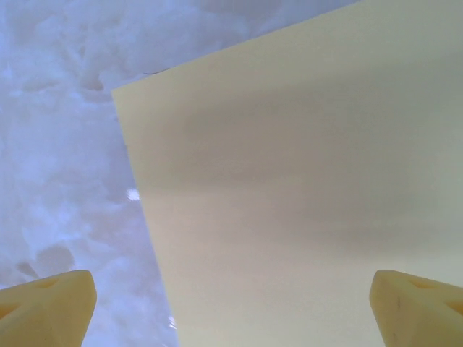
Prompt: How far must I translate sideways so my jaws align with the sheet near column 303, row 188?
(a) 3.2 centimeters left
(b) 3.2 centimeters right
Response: b

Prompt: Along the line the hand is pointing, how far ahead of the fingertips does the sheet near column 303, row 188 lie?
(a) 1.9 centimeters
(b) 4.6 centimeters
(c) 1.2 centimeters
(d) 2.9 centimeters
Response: b

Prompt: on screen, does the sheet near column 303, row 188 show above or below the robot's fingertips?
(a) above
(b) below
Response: a

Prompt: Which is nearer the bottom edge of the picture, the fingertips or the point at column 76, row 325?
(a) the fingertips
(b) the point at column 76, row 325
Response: b

